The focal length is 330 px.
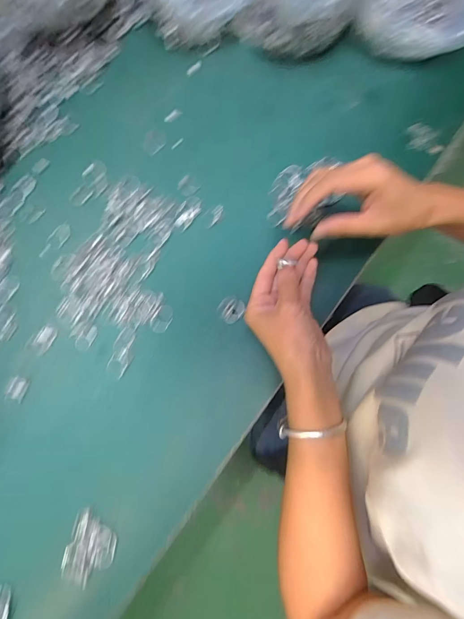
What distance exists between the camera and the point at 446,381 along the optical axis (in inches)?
7.97

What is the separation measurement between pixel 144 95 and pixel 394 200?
36.8cm

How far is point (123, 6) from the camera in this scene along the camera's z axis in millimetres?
462

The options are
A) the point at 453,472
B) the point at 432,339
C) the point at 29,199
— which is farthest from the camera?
the point at 29,199

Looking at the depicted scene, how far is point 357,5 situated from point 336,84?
8.0 centimetres

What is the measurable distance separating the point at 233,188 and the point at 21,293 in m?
0.285

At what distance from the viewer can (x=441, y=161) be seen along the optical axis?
0.397 metres

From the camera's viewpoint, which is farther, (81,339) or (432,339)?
(81,339)

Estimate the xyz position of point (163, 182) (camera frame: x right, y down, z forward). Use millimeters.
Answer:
(-86, -158, 408)

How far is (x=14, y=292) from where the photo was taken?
39.2 centimetres

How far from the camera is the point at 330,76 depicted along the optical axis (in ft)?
1.386

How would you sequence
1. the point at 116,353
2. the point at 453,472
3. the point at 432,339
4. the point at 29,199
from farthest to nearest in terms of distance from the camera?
the point at 29,199 > the point at 116,353 > the point at 432,339 > the point at 453,472

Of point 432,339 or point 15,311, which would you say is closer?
point 432,339

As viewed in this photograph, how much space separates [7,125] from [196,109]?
246mm

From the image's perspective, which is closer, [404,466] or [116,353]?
[404,466]

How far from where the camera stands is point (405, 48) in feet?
1.319

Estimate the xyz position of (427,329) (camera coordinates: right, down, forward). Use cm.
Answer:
(15.3, 1.6, 25.5)

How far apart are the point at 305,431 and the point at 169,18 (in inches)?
20.87

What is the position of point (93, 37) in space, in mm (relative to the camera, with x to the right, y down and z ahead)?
(-191, -376, 452)

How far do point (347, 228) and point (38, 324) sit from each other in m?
0.350

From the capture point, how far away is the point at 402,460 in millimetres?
201

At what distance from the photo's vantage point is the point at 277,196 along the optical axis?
0.392 meters

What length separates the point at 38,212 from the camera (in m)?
0.412
